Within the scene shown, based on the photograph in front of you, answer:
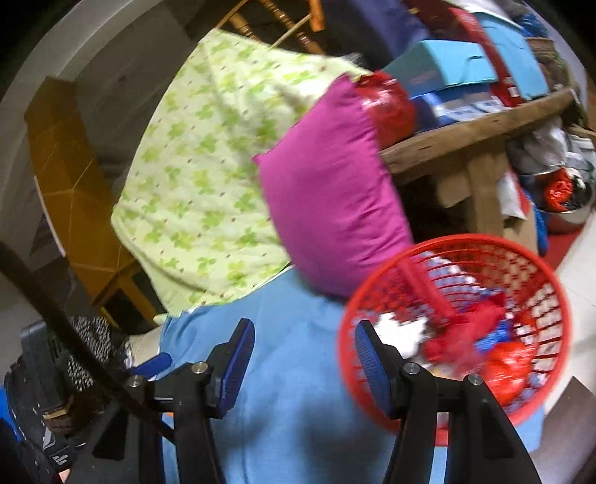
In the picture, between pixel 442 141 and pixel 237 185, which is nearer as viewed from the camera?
pixel 442 141

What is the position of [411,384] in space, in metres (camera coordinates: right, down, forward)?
(0.038, 0.043, 0.065)

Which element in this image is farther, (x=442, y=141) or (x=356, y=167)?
(x=442, y=141)

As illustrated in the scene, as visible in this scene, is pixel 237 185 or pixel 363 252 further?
pixel 237 185

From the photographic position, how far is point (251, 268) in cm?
98.1

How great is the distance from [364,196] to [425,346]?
0.636ft

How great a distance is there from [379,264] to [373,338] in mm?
237

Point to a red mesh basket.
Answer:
[529,253]

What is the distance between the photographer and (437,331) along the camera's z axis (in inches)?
8.36

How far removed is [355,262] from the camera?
0.33m

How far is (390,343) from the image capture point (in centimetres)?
21.5

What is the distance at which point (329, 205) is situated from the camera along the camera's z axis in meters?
0.32

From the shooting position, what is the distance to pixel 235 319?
0.72 metres

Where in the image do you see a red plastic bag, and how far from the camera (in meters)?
(477, 327), 0.170 meters

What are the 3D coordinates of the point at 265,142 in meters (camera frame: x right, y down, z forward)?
(-0.122, -0.410, 0.693)

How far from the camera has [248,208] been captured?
1.04 meters

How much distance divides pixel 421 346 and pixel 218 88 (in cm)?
111.0

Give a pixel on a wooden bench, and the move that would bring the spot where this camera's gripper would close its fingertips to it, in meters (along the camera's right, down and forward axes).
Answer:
[477,130], offset (0.333, -0.289, 0.154)

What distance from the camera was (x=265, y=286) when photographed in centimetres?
83.9

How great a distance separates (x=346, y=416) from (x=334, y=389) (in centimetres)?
5.6
